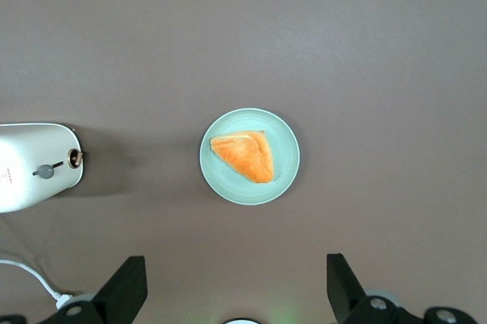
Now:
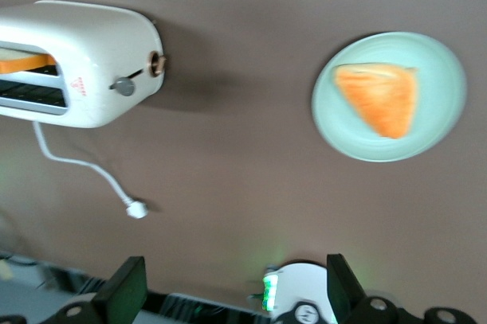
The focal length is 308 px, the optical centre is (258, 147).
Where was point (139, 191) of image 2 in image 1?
[68, 283]
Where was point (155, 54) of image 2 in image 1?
[73, 151]
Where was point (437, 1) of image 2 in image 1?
[262, 88]
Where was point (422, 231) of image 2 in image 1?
[319, 259]
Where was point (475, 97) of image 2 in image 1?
[310, 143]
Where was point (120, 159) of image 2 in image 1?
[48, 253]
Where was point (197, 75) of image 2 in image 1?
[111, 163]
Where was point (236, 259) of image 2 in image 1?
out of view
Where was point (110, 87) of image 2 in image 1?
[33, 174]
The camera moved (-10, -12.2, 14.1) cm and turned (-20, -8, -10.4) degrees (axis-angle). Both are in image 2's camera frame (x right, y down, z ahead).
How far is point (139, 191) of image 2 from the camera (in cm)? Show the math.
In image 1: (68, 283)
Lens distortion: small
Without the rotation = (68, 283) rotated by (20, 8, 10.4) degrees = (124, 136)
Parallax in y = 136 − 191 = -55 px
Pixels from centre = 136 − 147 = -11 px
Depth = (focal length × move down − pixels from centre × move ahead) ÷ parallax = (308 × (-12.2) − (-11) × 14.1) ÷ (-55) = (-3757.6 − (-155.1)) ÷ (-55) = -3602.5 ÷ (-55) = 65.5 cm
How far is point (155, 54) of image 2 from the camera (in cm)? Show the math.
In image 1: (73, 151)
Lens distortion: small
Without the rotation = (73, 151) rotated by (20, 8, 10.4) degrees = (128, 13)
Parallax in y = 13 − 54 = -41 px
Pixels from centre = 13 − 147 = -134 px
Depth = (focal length × move down − pixels from centre × move ahead) ÷ parallax = (308 × (-12.2) − (-134) × 14.1) ÷ (-41) = (-3757.6 − (-1889.4)) ÷ (-41) = -1868.2 ÷ (-41) = 45.6 cm
